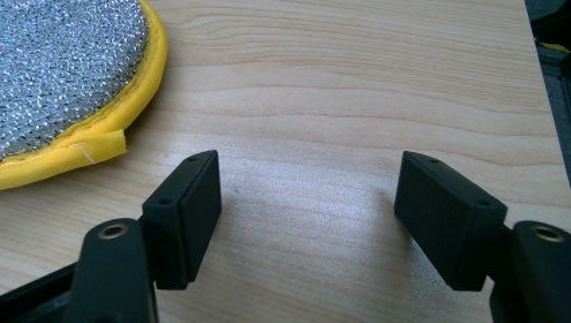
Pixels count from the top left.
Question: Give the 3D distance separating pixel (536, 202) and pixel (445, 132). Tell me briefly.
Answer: Pixel (536, 202) and pixel (445, 132) are 42 millimeters apart.

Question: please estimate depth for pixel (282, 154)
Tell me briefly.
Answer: Along the camera's viewing axis, pixel (282, 154) is 119 millimeters out.

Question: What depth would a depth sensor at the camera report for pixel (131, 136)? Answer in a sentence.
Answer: Relative to the camera, pixel (131, 136) sits at a depth of 122 millimeters.

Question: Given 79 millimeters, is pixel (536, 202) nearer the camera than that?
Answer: No

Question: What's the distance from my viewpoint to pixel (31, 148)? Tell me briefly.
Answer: The camera's distance to pixel (31, 148) comes out to 92 millimeters.

